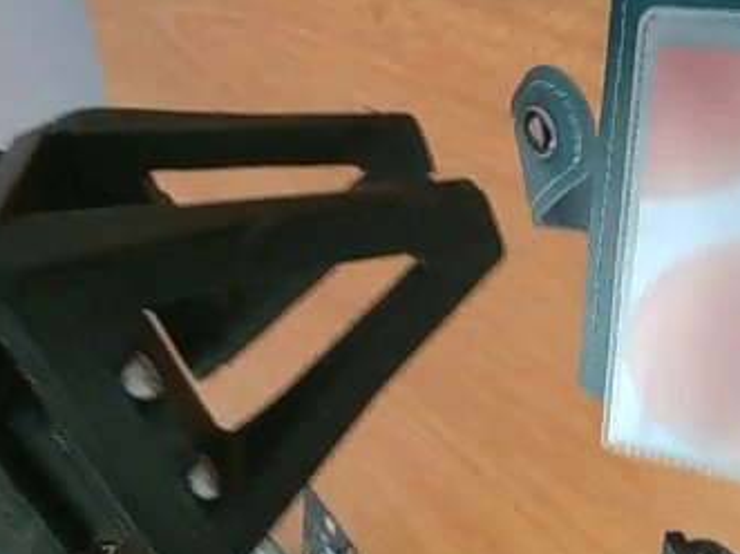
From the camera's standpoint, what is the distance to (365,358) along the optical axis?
0.15 metres

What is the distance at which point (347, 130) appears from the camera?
0.631 ft

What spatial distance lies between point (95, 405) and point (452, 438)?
0.701 feet

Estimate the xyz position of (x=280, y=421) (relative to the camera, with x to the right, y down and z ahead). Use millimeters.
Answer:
(-15, 25, 152)

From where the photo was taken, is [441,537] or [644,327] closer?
[644,327]

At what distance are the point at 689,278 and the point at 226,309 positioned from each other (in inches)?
4.12

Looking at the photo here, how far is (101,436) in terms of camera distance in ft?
0.43

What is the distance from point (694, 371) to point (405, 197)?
0.07 metres

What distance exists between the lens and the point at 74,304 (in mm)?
125

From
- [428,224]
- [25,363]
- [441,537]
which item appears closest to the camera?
[25,363]

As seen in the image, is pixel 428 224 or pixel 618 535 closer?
pixel 428 224

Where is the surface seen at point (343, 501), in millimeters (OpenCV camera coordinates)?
(-13, 114, 447)

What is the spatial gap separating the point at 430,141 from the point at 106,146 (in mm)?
114

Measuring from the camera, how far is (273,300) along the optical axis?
0.21 metres

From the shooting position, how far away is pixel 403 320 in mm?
150

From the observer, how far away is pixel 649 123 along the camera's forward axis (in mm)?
148

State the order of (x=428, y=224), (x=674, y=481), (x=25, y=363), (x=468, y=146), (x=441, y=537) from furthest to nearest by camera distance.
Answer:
(x=441, y=537) → (x=468, y=146) → (x=674, y=481) → (x=428, y=224) → (x=25, y=363)

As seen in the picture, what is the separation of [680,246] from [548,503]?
0.507 feet

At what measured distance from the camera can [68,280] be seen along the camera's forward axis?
12.4 centimetres

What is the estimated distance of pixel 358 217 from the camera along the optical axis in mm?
141

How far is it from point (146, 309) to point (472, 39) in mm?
143

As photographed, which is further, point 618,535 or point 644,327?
point 618,535

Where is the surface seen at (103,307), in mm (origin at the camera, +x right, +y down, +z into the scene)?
(-38, 4, 127)
